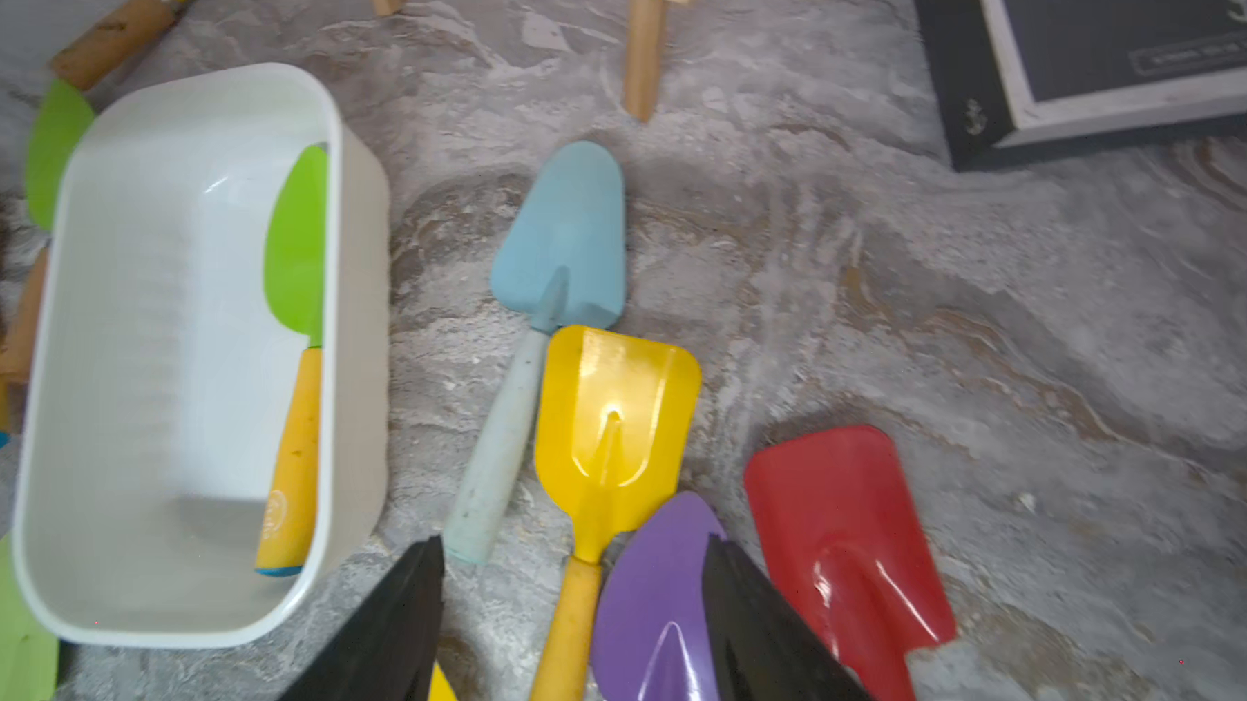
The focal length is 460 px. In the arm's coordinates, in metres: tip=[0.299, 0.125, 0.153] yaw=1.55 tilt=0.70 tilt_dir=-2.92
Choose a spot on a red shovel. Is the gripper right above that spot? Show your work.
Red shovel: at (850, 564)
Where the gripper would land: (634, 477)
Gap right in the image: about 0.095 m
Gap up in the image: about -0.031 m
Image right, in the arm's axes = (cos(yaw), sin(yaw)) = (cos(1.55), sin(1.55)) = (0.021, 1.000)
Image up, in the arm's axes = (-sin(yaw), cos(yaw)) = (-1.000, 0.021)
Move = gap right * image right + gap up * image up = 0.095 * (0.021, 1.000) + (-0.031) * (-1.000, 0.021) = (0.033, 0.094) m
New position = tip + move = (0.299, 0.125) + (0.033, 0.094) = (0.332, 0.219) m
Length of the move = sqrt(0.033^2 + 0.094^2) = 0.100 m
Lined up (within 0.02 m)? 0.100 >= 0.02, so no
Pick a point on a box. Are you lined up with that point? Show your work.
Box: at (1089, 46)
Where the gripper would land: (634, 477)
Gap right in the image: about 0.190 m
Gap up in the image: about 0.165 m
Image right, in the arm's axes = (cos(yaw), sin(yaw)) = (cos(1.55), sin(1.55)) = (0.021, 1.000)
Image up, in the arm's axes = (-sin(yaw), cos(yaw)) = (-1.000, 0.021)
Move = gap right * image right + gap up * image up = 0.190 * (0.021, 1.000) + 0.165 * (-1.000, 0.021) = (-0.161, 0.193) m
New position = tip + move = (0.299, 0.125) + (-0.161, 0.193) = (0.138, 0.318) m
Length of the move = sqrt((-0.161)^2 + 0.193^2) = 0.251 m
Lined up (within 0.02 m)? 0.251 >= 0.02, so no
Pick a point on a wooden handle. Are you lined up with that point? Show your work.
Wooden handle: at (136, 23)
Where the gripper would land: (634, 477)
Gap right in the image: about -0.333 m
Gap up in the image: about 0.270 m
Image right, in the arm's axes = (cos(yaw), sin(yaw)) = (cos(1.55), sin(1.55)) = (0.021, 1.000)
Image up, in the arm's axes = (-sin(yaw), cos(yaw)) = (-1.000, 0.021)
Move = gap right * image right + gap up * image up = -0.333 * (0.021, 1.000) + 0.270 * (-1.000, 0.021) = (-0.277, -0.327) m
New position = tip + move = (0.299, 0.125) + (-0.277, -0.327) = (0.022, -0.202) m
Length of the move = sqrt((-0.277)^2 + (-0.327)^2) = 0.429 m
Lined up (within 0.02 m)? 0.429 >= 0.02, so no
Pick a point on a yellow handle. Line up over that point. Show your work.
Yellow handle: at (293, 498)
Where the gripper would land: (634, 477)
Gap right in the image: about -0.160 m
Gap up in the image: about -0.010 m
Image right, in the arm's axes = (cos(yaw), sin(yaw)) = (cos(1.55), sin(1.55)) = (0.021, 1.000)
Image up, in the arm's axes = (-sin(yaw), cos(yaw)) = (-1.000, 0.021)
Move = gap right * image right + gap up * image up = -0.160 * (0.021, 1.000) + (-0.010) * (-1.000, 0.021) = (0.007, -0.160) m
New position = tip + move = (0.299, 0.125) + (0.007, -0.160) = (0.306, -0.035) m
Length of the move = sqrt(0.007^2 + (-0.160)^2) = 0.160 m
Already lined up (within 0.02 m)? 0.160 >= 0.02, so no
